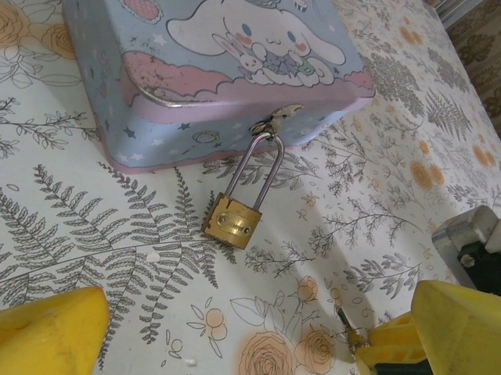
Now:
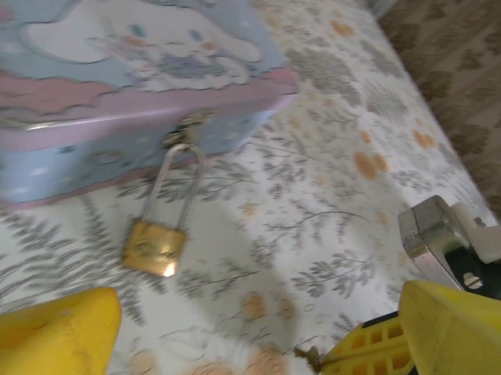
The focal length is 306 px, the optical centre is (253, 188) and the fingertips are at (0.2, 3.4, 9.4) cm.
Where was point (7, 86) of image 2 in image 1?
[158, 69]
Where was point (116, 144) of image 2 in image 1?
[219, 126]
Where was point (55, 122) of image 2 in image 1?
[187, 102]
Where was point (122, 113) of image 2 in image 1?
[235, 100]
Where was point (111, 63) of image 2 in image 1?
[227, 57]
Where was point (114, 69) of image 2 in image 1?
[229, 62]
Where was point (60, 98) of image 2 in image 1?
[192, 83]
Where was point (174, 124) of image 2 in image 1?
[268, 114]
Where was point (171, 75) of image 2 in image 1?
[272, 71]
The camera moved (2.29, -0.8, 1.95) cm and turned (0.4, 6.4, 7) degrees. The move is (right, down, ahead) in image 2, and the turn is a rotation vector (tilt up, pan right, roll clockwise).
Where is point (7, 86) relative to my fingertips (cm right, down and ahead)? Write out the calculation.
Same point in image 1: (158, 69)
Lens distortion: small
Without the rotation = (158, 69) rotated by (-0.4, -6.4, -7) degrees = (105, 81)
Parallax in x = 105 − 7 = 98 px
Pixels from centre = 105 − 253 = -148 px
Depth = (focal length × move right − pixels from centre × move ahead) ÷ parallax = (306 × 2.29 − (-148) × 1.95) ÷ 98 = (700.74 − (-288.6)) ÷ 98 = 989.34 ÷ 98 = 10.1 cm
Right of the camera = (x − centre x) × depth ÷ focal length = (7 − 253) × 10.1 ÷ 306 = -8.1 cm
Down from the camera = (y − centre y) × depth ÷ focal length = (86 − 188) × 10.1 ÷ 306 = -3.4 cm
Offset = (right, down, depth) − fingertips = (-8.1, -3.4, 10.1) − (0.2, 3.4, 9.4) = (-8.3, -6.8, 0.7) cm
Is that point where the fingertips would close? no
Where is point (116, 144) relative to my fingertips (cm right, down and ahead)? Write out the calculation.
Same point in image 1: (219, 126)
Lens distortion: small
Without the rotation = (219, 126) rotated by (-0.4, -6.4, -7) degrees = (177, 134)
Parallax in x = 177 − 116 = 61 px
Pixels from centre = 177 − 253 = -76 px
Depth = (focal length × move right − pixels from centre × move ahead) ÷ parallax = (306 × 2.29 − (-76) × 1.95) ÷ 61 = (700.74 − (-148.2)) ÷ 61 = 848.94 ÷ 61 = 13.9 cm
Right of the camera = (x − centre x) × depth ÷ focal length = (116 − 253) × 13.9 ÷ 306 = -6.2 cm
Down from the camera = (y − centre y) × depth ÷ focal length = (144 − 188) × 13.9 ÷ 306 = -2.0 cm
Offset = (right, down, depth) − fingertips = (-6.2, -2.0, 13.9) − (0.2, 3.4, 9.4) = (-6.4, -5.4, 4.5) cm
Is that point where the fingertips would close? no
